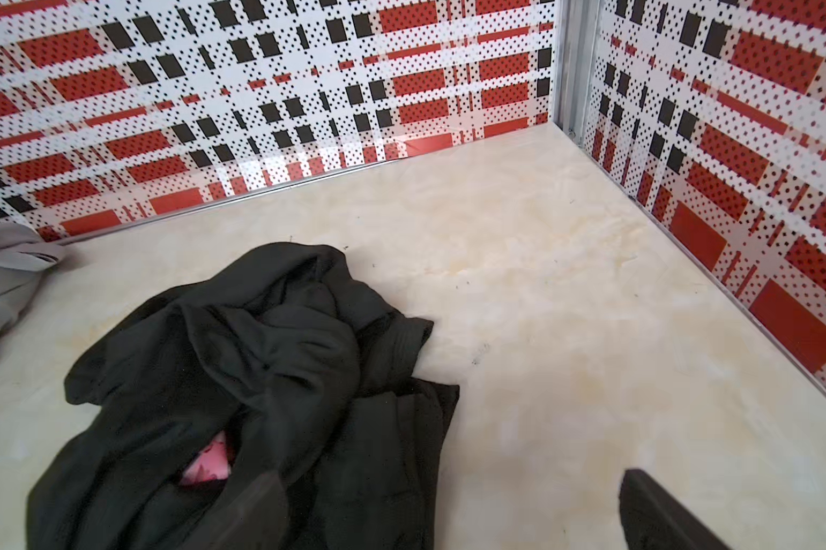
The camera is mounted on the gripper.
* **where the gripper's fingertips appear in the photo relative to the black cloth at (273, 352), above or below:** below
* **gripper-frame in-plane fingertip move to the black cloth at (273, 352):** 4.0 inches left and 1.4 inches down
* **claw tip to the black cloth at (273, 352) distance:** 6.1 inches
